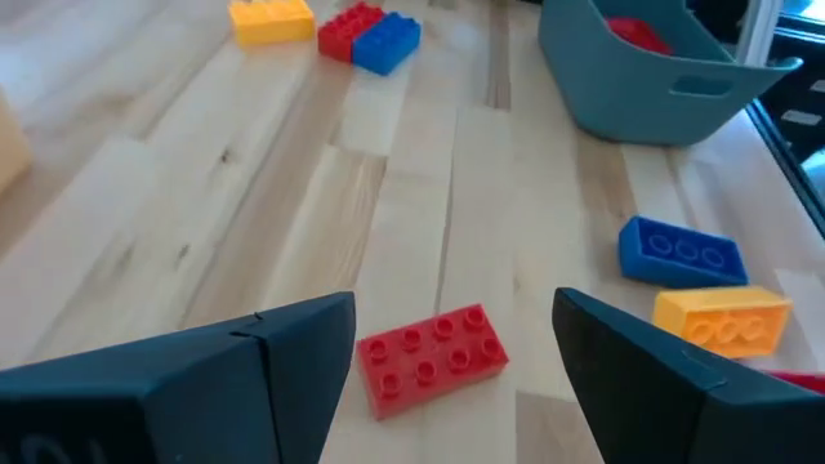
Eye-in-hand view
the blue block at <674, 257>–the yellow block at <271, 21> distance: 34.0 centimeters.
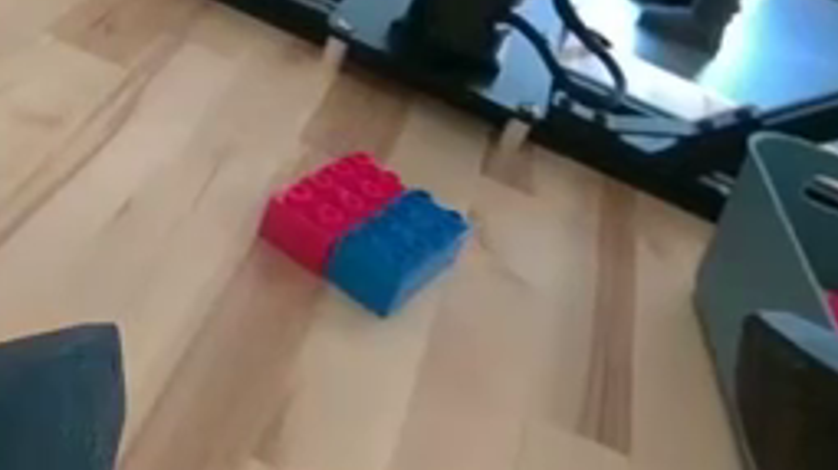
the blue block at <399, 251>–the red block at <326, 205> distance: 3.6 centimeters.
